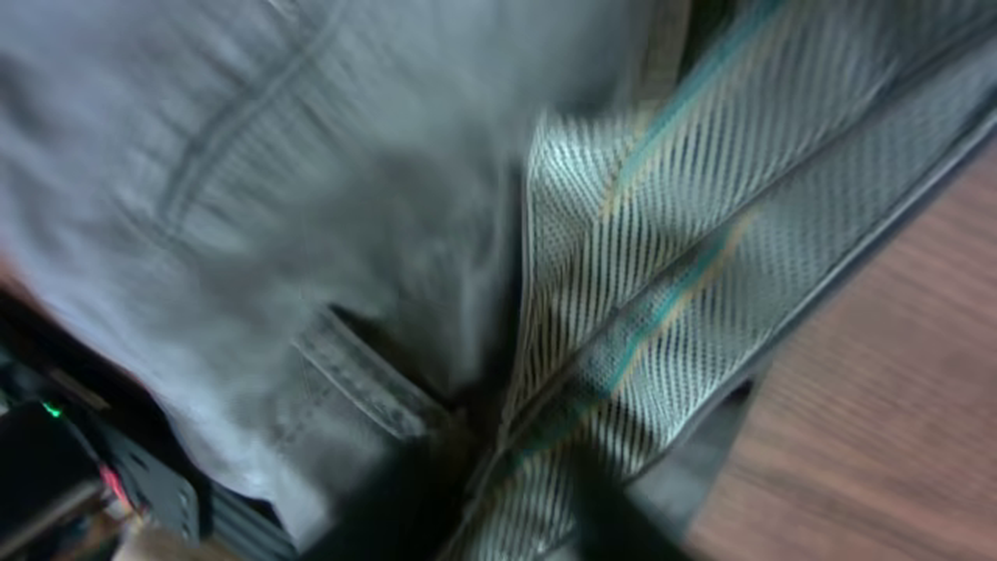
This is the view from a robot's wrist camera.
### Which way is the grey cloth @ 260,148, left or right of the gripper jaws? Use a full sentence.
For alignment with the grey cloth @ 260,148, the direction of travel is left.

### In the image, to point at the grey cloth @ 260,148, up or down for the end effector? Use a full sentence.
In image space, the end effector points at the grey cloth @ 260,148 after moving up.

### What is the depth gap between the gripper fingertips and the grey cloth @ 260,148, along the approach direction only? Use a full sentence.
The grey cloth @ 260,148 lies ahead of the gripper tips, along the gripper axis, by 2.0 inches.

